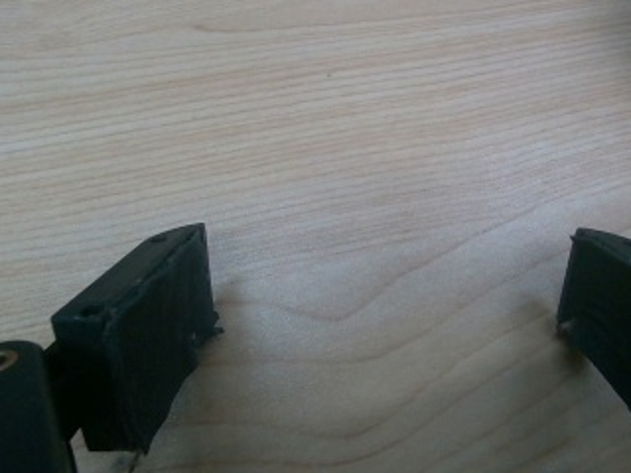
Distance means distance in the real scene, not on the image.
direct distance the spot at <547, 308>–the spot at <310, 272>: 5.7 cm
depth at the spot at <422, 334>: 9.6 cm
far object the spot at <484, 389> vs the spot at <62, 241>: the spot at <62, 241>
